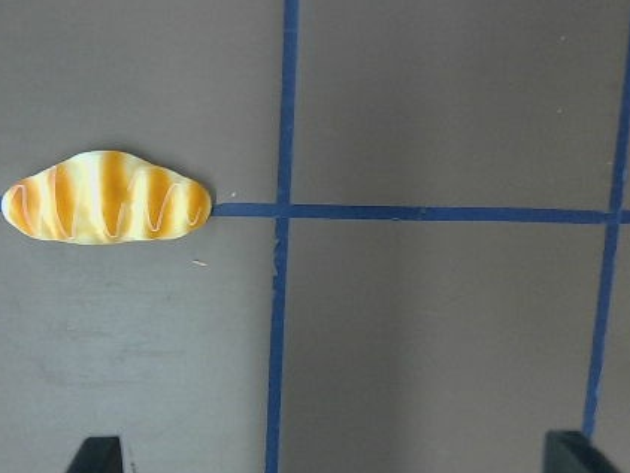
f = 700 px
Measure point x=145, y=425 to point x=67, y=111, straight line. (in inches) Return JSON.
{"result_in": 8.9}
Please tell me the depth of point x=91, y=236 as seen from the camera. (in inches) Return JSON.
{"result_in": 17.9}
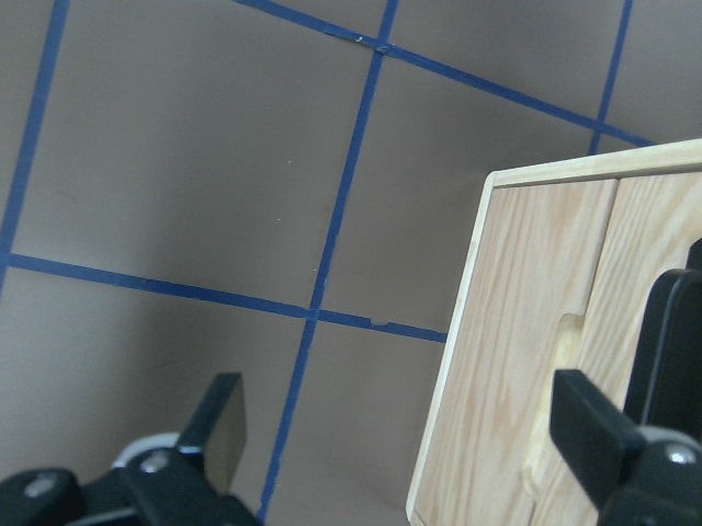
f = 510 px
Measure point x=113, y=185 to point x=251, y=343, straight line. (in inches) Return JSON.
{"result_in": 6.4}
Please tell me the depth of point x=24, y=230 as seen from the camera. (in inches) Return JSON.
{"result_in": 14.6}
